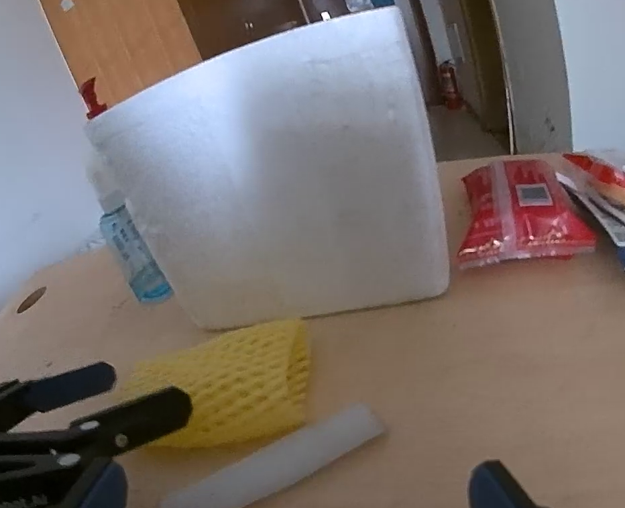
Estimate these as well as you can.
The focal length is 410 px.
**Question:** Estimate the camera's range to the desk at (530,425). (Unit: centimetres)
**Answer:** ~14.5 cm.

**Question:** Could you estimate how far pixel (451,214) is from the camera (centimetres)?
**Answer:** ~30.2 cm.

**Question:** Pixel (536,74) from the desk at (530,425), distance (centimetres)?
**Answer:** ~173.7 cm.

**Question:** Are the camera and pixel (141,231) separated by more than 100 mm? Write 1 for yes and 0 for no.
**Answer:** 1

